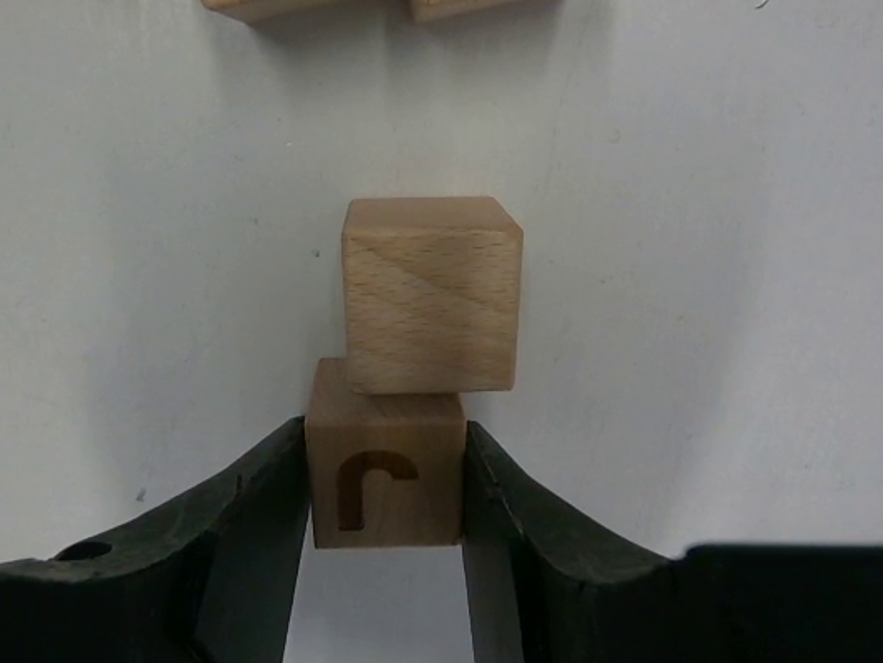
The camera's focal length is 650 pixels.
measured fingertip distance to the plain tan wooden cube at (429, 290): 5.2 cm
